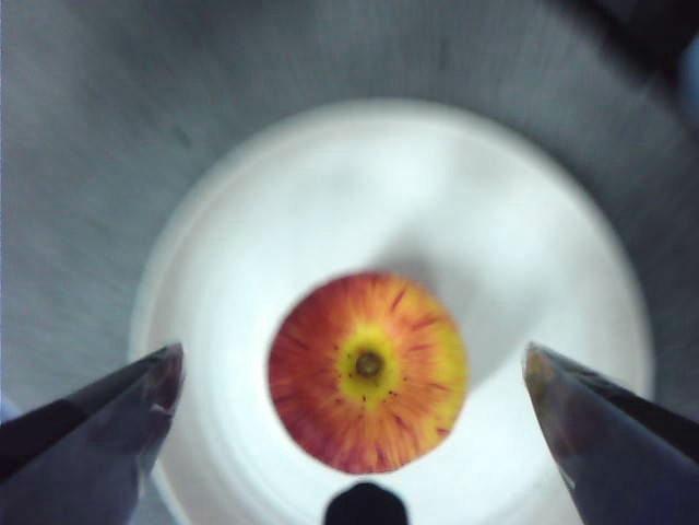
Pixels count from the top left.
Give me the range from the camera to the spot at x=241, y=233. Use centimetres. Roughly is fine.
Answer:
22 centimetres
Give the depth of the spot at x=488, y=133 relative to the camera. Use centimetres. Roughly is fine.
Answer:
19 centimetres
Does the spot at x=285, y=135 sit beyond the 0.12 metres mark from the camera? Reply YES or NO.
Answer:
YES
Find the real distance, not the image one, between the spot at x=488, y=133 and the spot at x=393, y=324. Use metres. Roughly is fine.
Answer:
0.09 metres
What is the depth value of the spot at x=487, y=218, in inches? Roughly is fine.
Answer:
8 inches
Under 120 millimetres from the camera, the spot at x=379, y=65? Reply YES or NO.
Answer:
NO
